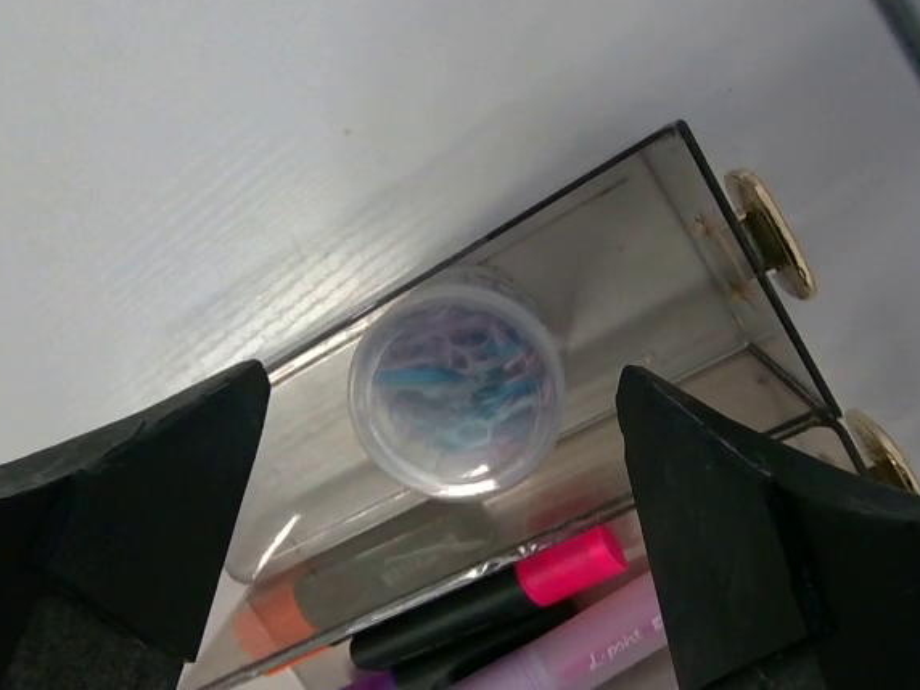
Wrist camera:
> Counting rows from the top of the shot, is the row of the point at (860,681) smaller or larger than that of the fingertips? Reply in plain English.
The row number is larger for the point at (860,681).
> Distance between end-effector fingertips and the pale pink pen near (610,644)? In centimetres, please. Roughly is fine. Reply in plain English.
The pale pink pen near (610,644) sits 13 cm from the gripper's fingertips.
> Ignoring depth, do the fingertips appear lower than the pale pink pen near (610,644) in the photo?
No.
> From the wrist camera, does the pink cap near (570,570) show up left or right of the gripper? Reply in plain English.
With respect to the fingers, the pink cap near (570,570) is located on the right.
